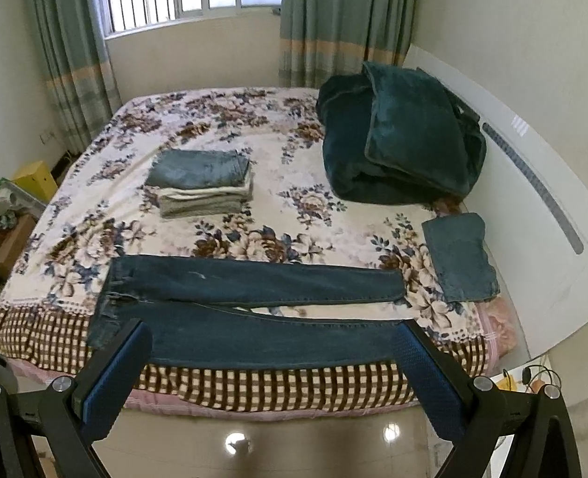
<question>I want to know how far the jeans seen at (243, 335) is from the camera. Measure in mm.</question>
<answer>694 millimetres.</answer>
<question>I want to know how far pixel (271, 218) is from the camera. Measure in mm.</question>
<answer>1042 millimetres.</answer>
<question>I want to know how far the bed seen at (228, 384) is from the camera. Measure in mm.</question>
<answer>602 millimetres.</answer>
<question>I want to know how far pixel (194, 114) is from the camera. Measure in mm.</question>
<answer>1565 millimetres.</answer>
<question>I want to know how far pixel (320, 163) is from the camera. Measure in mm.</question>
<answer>1306 millimetres.</answer>
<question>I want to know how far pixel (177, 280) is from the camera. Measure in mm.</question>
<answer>784 millimetres.</answer>
